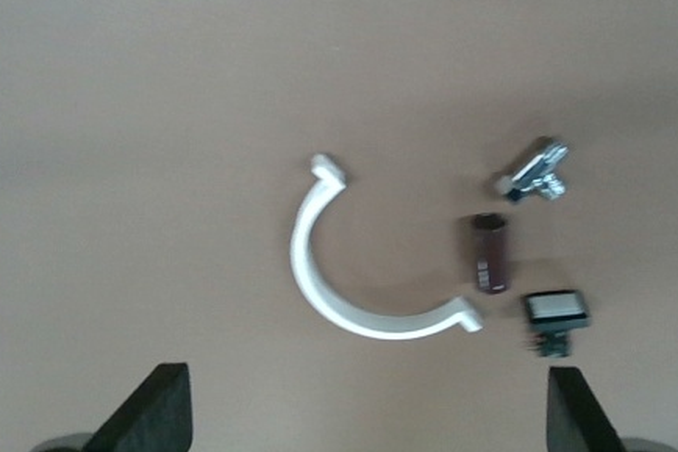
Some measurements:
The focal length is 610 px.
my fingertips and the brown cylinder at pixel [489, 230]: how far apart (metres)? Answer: 0.324
